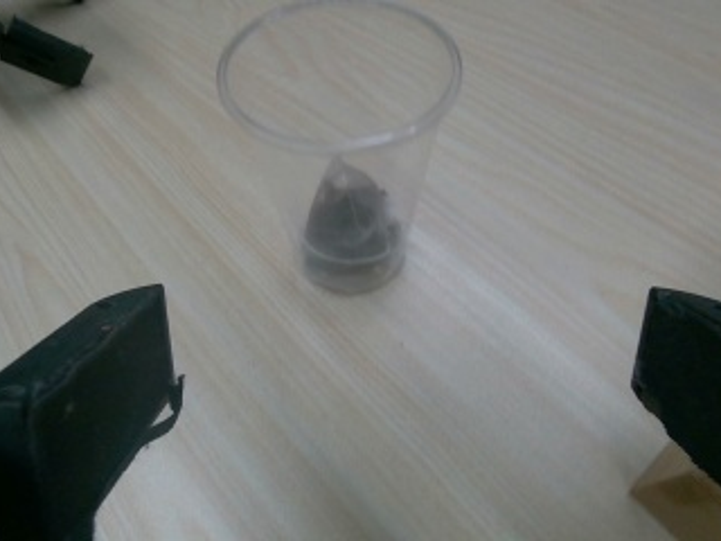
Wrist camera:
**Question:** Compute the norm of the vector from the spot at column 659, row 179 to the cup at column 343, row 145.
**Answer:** 18.9 cm

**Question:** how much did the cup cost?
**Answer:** Can't tell the cup's price from a photo.

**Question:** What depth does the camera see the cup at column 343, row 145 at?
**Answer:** 12.7 cm

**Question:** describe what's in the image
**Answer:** A clear plastic cup with a dark-filled tea bag in it stands on a light wood-grain table between two dark gripper fingers, with part of a brown object at the lower right.

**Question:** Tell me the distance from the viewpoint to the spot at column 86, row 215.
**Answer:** 23.4 cm

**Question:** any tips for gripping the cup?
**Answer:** Grip the sides gently, keep it upright.

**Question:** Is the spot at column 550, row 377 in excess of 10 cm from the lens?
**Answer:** yes

